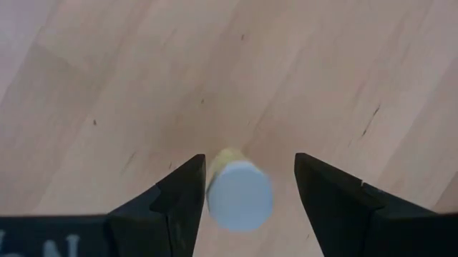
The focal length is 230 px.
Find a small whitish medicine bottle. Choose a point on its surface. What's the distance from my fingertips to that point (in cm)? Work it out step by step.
Where the fingertips would meet: pixel (248, 165), depth ≈ 10.9 cm
Small whitish medicine bottle: pixel (239, 190), depth ≈ 8.8 cm
Forward = object depth − fingertip depth = 8.8 − 10.9 = -2.1 cm
Right of the fingertips ≈ -0.6 cm
Down from the fingertips ≈ 0.6 cm
Straight-line distance = √(forward² + right² + down²) = √((-2.1)² + (-0.6)² + 0.6²) = 2.3 cm
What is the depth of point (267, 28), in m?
0.147
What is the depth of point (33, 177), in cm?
14.3
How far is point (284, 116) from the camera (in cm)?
15.2
